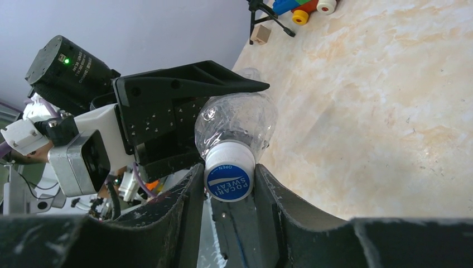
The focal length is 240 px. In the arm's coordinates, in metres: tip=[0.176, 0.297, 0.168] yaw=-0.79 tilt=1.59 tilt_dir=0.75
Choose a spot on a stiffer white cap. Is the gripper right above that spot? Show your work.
Stiffer white cap: pixel (228, 175)
Where the gripper would land: (230, 168)
Error right in the picture: about 0.011 m
Error up in the picture: about -0.013 m
Picture right, in the arm's axes = (cos(yaw), sin(yaw)) = (cos(-0.79), sin(-0.79)) = (0.704, -0.710)
Picture up, in the arm's axes = (-sin(yaw), cos(yaw)) = (0.710, 0.704)
Move = error right * picture right + error up * picture up = 0.011 * (0.704, -0.710) + (-0.013) * (0.710, 0.704) = (-0.001, -0.017) m
New position = tip + move = (0.176, 0.297) + (-0.001, -0.017) = (0.175, 0.280) m
Length of the move = sqrt((-0.001)^2 + (-0.017)^2) = 0.017 m
Lined up (within 0.02 m)? 0.017 < 0.02, so yes
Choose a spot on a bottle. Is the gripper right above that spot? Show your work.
Bottle: pixel (235, 122)
Where the gripper would land: (230, 168)
Error right in the picture: about 0.008 m
Error up in the picture: about 0.035 m
Picture right, in the arm's axes = (cos(yaw), sin(yaw)) = (cos(-0.79), sin(-0.79)) = (0.704, -0.710)
Picture up, in the arm's axes = (-sin(yaw), cos(yaw)) = (0.710, 0.704)
Move = error right * picture right + error up * picture up = 0.008 * (0.704, -0.710) + 0.035 * (0.710, 0.704) = (0.030, 0.019) m
New position = tip + move = (0.176, 0.297) + (0.030, 0.019) = (0.206, 0.316) m
Length of the move = sqrt(0.030^2 + 0.019^2) = 0.036 m
Lined up (within 0.02 m)? 0.036 >= 0.02, so no
